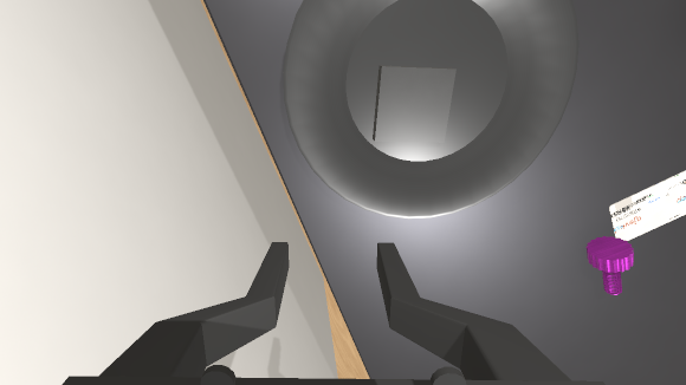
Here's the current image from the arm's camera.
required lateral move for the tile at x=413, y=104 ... right
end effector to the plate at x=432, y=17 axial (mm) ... 215
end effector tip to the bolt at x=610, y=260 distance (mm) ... 377
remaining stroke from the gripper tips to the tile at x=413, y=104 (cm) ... 20.9
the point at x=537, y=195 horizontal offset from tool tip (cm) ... 20.5 right
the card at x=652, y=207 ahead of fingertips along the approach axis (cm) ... 26.1
